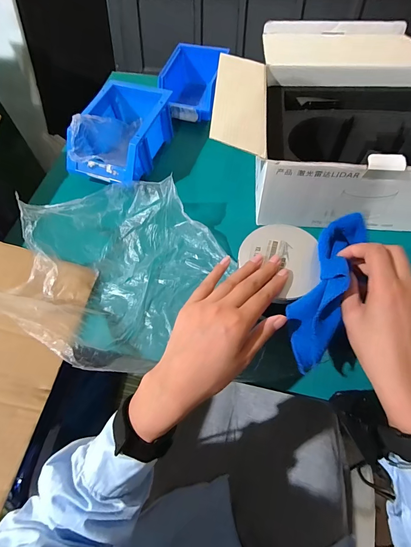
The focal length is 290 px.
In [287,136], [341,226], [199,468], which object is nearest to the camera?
[341,226]

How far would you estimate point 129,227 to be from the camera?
44.4 centimetres

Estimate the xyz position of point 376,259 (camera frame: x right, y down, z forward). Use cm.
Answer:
(15.8, -1.3, 27.1)

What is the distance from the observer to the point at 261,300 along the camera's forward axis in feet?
0.957

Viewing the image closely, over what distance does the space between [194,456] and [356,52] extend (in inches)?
27.62

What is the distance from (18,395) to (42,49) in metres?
1.445

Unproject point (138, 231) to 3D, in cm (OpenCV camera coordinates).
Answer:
(-10.2, -6.3, 44.4)

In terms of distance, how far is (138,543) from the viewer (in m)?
0.409

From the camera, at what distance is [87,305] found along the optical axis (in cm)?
40.3

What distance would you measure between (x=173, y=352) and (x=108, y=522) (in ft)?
0.544

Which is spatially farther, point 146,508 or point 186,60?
point 186,60

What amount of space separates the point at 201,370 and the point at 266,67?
45.3cm

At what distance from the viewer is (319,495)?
1.511 ft

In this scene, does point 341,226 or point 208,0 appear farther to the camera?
point 208,0

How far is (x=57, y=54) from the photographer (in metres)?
1.243

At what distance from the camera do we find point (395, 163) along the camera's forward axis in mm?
335

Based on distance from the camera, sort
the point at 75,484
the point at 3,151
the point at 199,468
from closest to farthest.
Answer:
the point at 75,484
the point at 199,468
the point at 3,151

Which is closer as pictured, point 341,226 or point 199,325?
point 199,325

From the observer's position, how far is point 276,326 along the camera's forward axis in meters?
0.289

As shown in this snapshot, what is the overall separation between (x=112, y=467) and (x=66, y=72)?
5.136 ft

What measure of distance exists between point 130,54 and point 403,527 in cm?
113.7

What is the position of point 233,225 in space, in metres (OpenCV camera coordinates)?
(0.044, -0.075, 0.463)

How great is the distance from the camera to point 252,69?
0.430 meters
